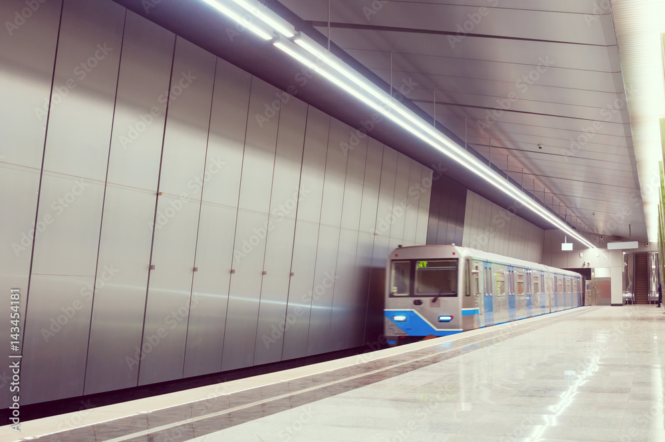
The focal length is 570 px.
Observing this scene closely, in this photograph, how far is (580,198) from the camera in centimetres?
2327

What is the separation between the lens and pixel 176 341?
9789 millimetres

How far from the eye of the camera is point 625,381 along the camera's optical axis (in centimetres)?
592

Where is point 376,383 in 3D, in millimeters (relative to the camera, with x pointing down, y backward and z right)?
(1716, -5980, 460)

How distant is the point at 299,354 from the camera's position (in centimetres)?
1360

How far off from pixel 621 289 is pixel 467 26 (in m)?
39.7

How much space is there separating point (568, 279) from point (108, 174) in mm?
27691

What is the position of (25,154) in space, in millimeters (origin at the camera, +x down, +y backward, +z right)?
(-864, -7402, -4008)

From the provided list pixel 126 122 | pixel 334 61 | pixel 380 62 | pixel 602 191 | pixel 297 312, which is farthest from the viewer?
pixel 602 191

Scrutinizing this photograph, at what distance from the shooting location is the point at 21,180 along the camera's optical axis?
24.2 ft

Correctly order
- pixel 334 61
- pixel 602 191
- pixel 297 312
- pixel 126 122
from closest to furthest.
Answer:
pixel 334 61 < pixel 126 122 < pixel 297 312 < pixel 602 191

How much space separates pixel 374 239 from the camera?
1722 cm

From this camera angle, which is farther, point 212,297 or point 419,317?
point 419,317

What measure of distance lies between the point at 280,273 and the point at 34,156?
638 centimetres

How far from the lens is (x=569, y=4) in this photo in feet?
22.4

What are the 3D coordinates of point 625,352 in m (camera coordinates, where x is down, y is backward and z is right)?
(2.02, -8.73, 4.51)

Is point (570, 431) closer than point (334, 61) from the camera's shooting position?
Yes

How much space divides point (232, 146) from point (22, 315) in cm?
505

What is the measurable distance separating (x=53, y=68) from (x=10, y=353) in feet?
12.6

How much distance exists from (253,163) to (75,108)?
4.20m

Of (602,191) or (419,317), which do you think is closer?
(419,317)

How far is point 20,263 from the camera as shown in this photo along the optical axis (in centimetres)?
733

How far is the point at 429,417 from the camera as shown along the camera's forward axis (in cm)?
434
